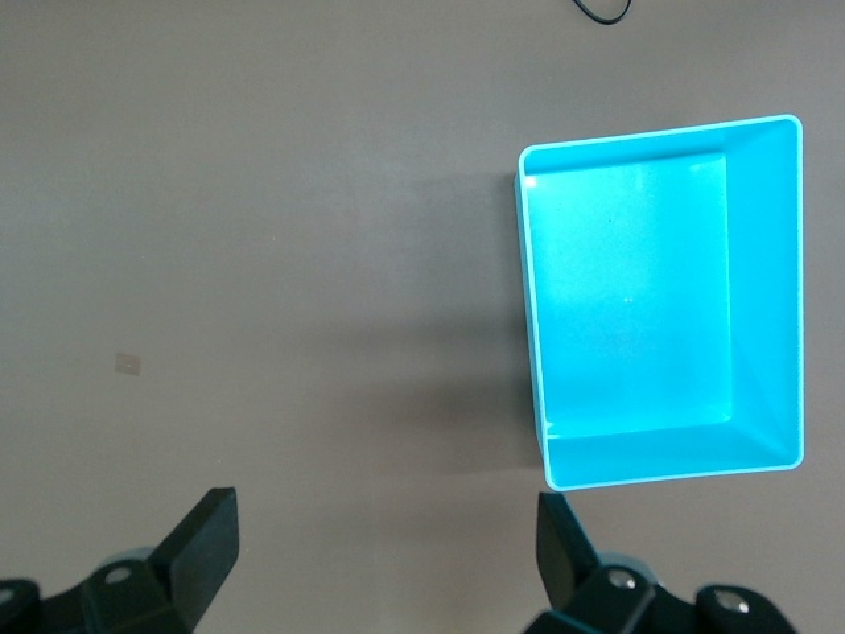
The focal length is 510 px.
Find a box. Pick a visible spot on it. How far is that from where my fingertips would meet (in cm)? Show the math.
Where the fingertips would meet: pixel (392, 505), depth ≈ 16.4 cm
Box: pixel (528, 304), depth ≈ 48.4 cm
Forward = object depth - fingertip depth = 48.4 - 16.4 = 32.0 cm
Right of the fingertips ≈ 10.8 cm
Down from the fingertips ≈ -7.4 cm
Distance = √(forward² + right² + down²) = √(32.0² + 10.8² + (-7.4)²) = 34.6 cm
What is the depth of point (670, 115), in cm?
52.8
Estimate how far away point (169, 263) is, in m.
0.566
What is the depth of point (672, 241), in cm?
54.4
